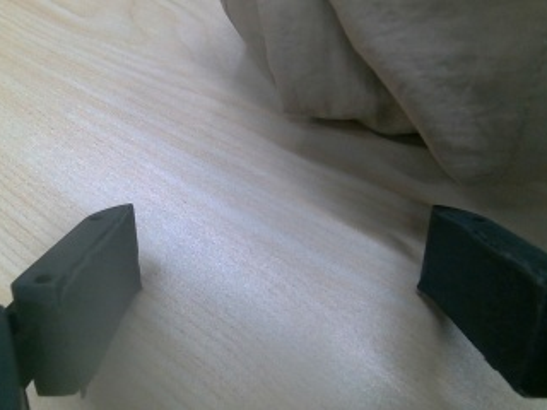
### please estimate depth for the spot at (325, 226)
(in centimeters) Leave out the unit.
11.5

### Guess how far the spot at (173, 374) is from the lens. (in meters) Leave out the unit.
0.092

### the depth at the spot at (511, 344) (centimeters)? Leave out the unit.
6.8

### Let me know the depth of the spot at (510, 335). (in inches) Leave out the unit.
2.7

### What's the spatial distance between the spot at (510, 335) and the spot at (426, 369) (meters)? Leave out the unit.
0.035

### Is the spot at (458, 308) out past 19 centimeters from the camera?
nope

